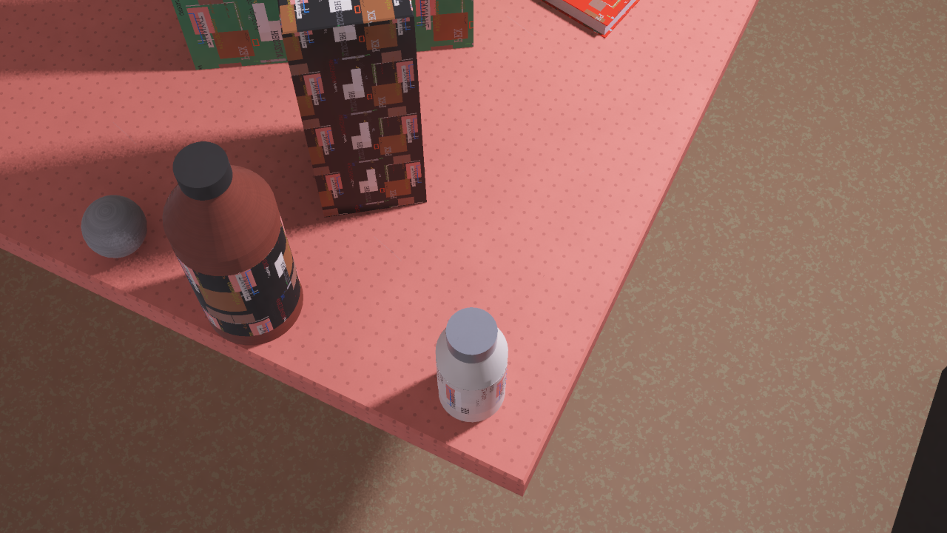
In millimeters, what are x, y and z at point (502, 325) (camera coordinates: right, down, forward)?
(20, 40, 746)

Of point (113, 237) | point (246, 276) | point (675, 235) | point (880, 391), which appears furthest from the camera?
point (675, 235)

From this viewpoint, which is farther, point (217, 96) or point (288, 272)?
point (217, 96)

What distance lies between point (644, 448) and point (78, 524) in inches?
26.69

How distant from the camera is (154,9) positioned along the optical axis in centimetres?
87.1

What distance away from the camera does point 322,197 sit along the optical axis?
2.492 ft

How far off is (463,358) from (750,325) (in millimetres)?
864

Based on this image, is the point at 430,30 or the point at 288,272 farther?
the point at 430,30

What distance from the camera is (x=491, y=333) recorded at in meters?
0.640

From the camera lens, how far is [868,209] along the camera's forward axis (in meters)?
1.505

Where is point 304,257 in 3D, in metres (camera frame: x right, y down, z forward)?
(-0.117, -0.006, 0.770)

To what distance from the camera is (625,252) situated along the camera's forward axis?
77.2 cm

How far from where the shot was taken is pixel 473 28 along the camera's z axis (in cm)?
83.4

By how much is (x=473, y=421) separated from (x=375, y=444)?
659 mm

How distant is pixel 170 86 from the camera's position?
2.745 ft

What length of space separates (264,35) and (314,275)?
0.188 m

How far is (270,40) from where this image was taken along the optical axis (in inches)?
32.35
